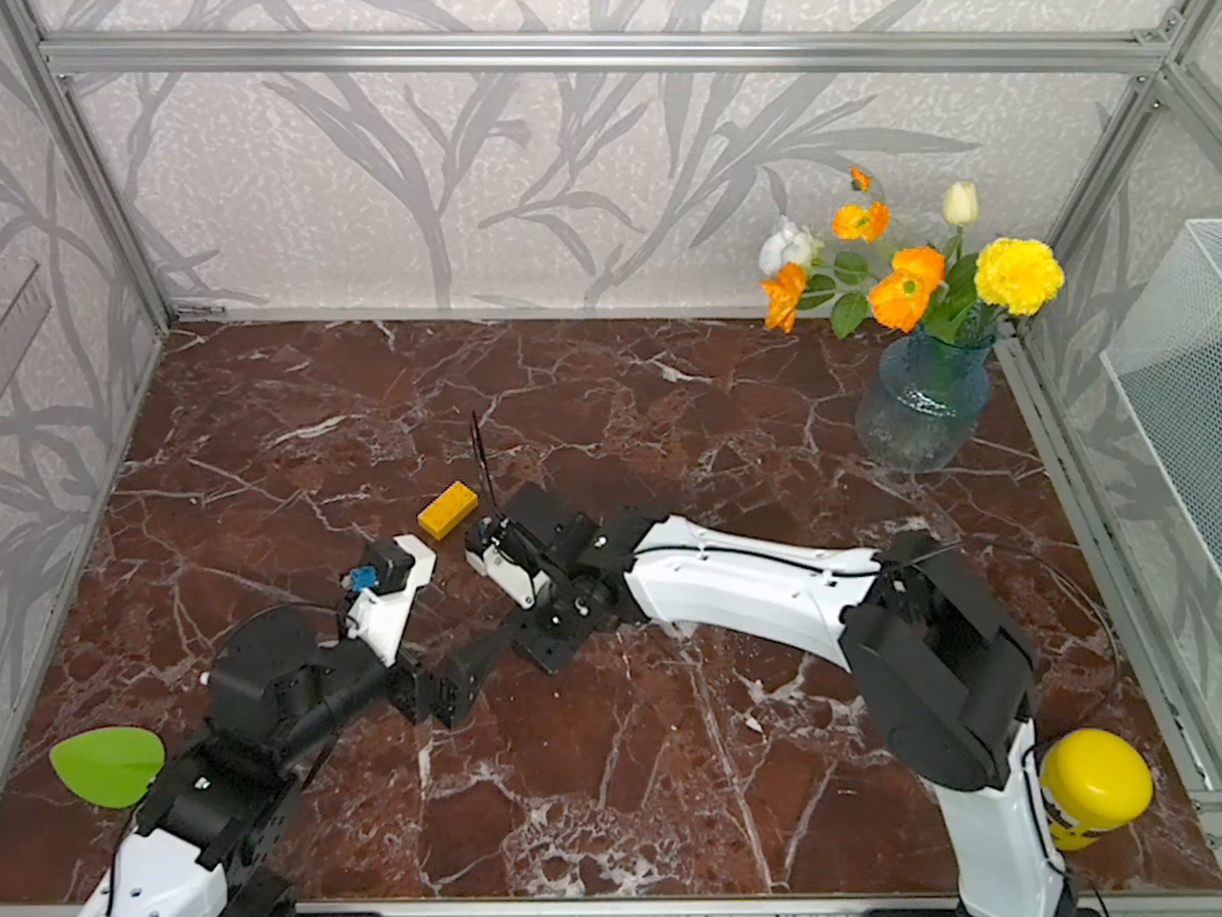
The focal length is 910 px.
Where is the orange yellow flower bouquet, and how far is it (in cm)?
(956, 291), 88.4 cm
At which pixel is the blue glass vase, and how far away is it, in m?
(928, 399), 0.990 m
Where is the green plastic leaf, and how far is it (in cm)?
(86, 761), 85.0 cm
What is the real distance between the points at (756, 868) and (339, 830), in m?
0.375
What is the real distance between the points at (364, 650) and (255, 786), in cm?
12.0
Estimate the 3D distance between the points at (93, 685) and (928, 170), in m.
1.101
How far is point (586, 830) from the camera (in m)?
0.819
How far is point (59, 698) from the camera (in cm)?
90.3
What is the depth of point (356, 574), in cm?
63.7
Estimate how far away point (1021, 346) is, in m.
1.243
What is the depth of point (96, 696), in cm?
90.4
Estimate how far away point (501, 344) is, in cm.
120.8
